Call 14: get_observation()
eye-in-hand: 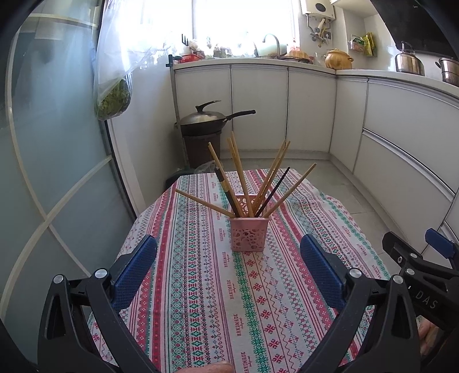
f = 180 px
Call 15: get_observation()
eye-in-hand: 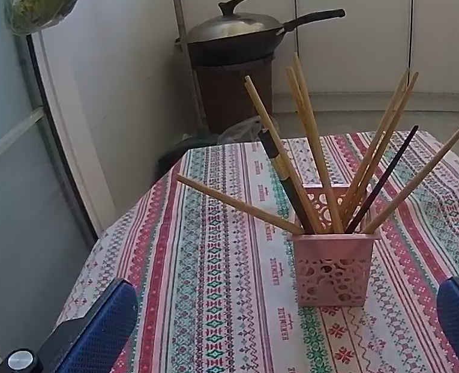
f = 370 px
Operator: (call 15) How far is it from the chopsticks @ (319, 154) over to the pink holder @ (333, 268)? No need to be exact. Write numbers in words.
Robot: One hundred three millimetres.
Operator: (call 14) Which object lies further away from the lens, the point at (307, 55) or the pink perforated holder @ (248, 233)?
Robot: The point at (307, 55).
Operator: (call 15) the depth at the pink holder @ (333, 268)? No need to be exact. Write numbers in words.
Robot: Three hundred thirteen millimetres.
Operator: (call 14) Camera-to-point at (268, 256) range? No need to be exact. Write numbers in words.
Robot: Three hundred forty-one millimetres.
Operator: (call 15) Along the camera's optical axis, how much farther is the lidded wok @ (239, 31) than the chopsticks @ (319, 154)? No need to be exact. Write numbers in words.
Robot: Six hundred six millimetres.
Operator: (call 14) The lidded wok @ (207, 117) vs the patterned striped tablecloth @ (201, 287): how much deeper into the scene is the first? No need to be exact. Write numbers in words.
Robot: Six hundred seventy millimetres.
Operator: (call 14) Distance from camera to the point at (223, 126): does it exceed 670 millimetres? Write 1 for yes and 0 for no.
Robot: 1
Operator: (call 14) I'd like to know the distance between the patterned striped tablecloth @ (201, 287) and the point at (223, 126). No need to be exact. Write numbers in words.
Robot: Nine hundred seventeen millimetres.
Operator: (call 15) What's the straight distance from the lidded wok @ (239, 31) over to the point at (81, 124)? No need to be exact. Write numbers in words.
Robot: Five hundred eighty-four millimetres.
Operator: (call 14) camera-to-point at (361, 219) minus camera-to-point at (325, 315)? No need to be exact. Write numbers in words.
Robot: Five hundred thirty-two millimetres.
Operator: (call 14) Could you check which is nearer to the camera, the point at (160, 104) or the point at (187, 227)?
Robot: The point at (187, 227).
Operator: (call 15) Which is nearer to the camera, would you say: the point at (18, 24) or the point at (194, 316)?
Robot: The point at (18, 24).
